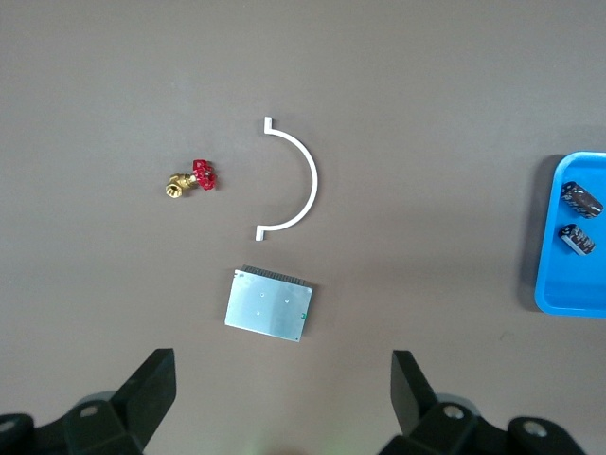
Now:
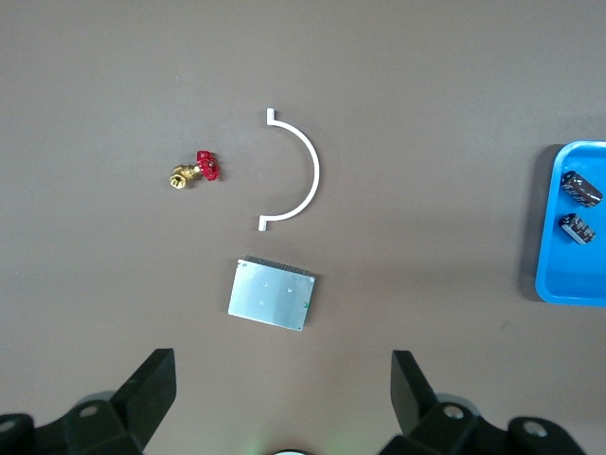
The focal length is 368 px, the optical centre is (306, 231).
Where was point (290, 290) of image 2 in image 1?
[287, 301]
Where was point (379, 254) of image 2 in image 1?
[377, 264]
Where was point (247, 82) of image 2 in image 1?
[244, 90]
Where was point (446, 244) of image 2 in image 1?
[445, 254]
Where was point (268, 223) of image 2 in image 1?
[265, 232]
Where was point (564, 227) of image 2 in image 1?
[564, 237]
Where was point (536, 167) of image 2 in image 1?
[536, 177]
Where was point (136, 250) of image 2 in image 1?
[132, 259]
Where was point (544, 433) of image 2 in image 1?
on the gripper
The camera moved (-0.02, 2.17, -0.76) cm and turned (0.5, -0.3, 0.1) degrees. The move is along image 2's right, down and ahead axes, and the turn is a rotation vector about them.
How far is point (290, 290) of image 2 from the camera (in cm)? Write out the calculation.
Same point in image 1: (287, 301)
Lens distortion: small
With the camera's turn undone = (287, 301) rotated by (-0.5, 0.3, -0.1) degrees = (289, 304)
Parallax in y = 304 - 290 = 14 px
Pixels from centre = 304 - 231 = 73 px
Depth = (focal length * move down - pixels from centre * move ahead) / parallax = (368 * 2.17 - 73 * (-0.76)) / 14 = (798.56 - (-55.48)) / 14 = 854.04 / 14 = 61.0 cm
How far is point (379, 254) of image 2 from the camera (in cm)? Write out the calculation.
Same point in image 1: (377, 264)
Lens distortion: small
With the camera's turn undone = (377, 264) rotated by (-0.5, 0.3, -0.1) degrees = (379, 267)
Parallax in y = 267 - 254 = 13 px
Pixels from centre = 267 - 231 = 36 px
Depth = (focal length * move down - pixels from centre * move ahead) / parallax = (368 * 2.17 - 36 * (-0.76)) / 13 = (798.56 - (-27.36)) / 13 = 825.92 / 13 = 63.5 cm
